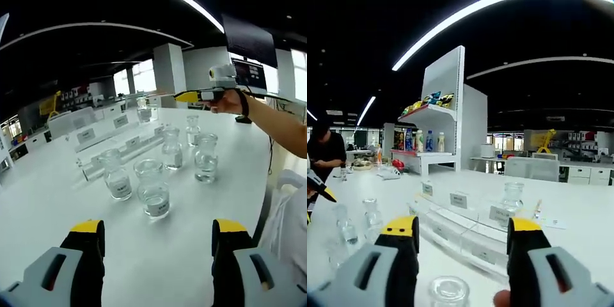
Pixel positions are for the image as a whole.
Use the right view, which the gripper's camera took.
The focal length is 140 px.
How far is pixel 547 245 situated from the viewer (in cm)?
5.2

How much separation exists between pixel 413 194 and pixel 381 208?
0.642 ft

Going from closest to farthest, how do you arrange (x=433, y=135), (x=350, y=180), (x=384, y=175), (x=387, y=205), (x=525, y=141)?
(x=387, y=205), (x=350, y=180), (x=384, y=175), (x=433, y=135), (x=525, y=141)

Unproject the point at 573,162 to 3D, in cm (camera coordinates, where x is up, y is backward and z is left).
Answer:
(-18.0, -196.0, -223.7)

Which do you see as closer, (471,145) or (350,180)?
(350,180)

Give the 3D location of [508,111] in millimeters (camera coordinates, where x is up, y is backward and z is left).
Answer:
(1640, -4857, -1852)

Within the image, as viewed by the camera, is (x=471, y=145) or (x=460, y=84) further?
(x=471, y=145)

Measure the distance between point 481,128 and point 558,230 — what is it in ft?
10.804

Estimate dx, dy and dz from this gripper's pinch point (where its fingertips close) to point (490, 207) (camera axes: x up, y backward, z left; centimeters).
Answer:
(-4.9, -11.5, -4.3)

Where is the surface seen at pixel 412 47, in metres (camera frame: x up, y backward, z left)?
(1.711, -1.575, 0.792)

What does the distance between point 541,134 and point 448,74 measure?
1955 mm

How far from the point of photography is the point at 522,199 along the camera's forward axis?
1.710 feet

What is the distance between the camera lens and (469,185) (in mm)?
770

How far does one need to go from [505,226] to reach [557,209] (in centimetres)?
33.4

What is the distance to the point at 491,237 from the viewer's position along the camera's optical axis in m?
0.216

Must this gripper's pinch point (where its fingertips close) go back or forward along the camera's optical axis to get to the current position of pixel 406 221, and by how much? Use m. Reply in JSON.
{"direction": "back", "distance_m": 0.045}

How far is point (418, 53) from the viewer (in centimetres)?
206.9

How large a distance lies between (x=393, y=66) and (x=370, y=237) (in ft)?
9.554

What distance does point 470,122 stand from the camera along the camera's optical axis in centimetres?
314.3

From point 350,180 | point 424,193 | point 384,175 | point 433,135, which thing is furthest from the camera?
point 433,135

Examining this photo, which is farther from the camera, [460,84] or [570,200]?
[460,84]

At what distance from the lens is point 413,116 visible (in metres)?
1.237

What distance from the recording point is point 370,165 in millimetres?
1053

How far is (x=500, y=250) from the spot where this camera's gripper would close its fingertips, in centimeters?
13.6

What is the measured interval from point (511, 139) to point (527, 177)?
14.546 feet

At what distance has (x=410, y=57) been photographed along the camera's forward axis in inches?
72.88

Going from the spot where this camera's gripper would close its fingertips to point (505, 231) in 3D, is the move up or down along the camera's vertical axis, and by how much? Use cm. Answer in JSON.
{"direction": "down", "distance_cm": 9.1}
